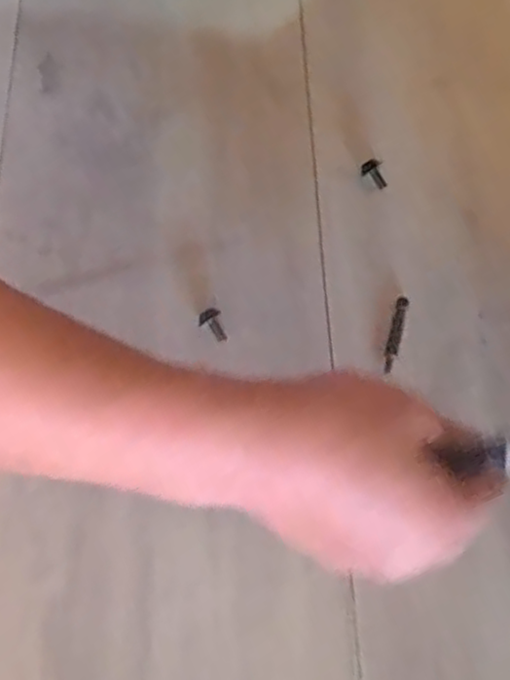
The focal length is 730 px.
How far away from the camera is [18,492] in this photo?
0.376 metres

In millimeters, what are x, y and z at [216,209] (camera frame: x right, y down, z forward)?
(-24, -80, 442)

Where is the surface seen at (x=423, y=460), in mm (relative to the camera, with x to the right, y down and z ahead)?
(65, 46, 288)

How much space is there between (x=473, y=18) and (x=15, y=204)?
1.126 feet

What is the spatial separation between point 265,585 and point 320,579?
0.092ft

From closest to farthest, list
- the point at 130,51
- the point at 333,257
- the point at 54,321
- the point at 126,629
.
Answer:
the point at 54,321, the point at 126,629, the point at 333,257, the point at 130,51

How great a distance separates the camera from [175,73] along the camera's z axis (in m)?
0.478

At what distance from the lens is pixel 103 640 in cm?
36.1

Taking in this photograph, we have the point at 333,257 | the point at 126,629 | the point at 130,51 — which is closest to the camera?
the point at 126,629

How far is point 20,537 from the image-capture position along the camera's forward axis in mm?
372

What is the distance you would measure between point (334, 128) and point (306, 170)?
38 mm

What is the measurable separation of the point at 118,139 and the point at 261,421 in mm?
252

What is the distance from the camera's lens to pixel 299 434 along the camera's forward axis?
0.281 m

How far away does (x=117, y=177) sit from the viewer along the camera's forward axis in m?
0.444

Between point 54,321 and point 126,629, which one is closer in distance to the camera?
point 54,321

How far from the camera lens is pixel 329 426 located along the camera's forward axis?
0.929 feet

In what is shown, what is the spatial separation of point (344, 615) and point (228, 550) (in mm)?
64

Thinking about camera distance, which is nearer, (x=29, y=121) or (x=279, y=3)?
(x=29, y=121)

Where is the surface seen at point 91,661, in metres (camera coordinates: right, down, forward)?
(-0.078, 0.152, 0.357)

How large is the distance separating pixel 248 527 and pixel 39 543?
106mm

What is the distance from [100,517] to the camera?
1.241ft

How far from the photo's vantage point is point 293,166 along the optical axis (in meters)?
0.461
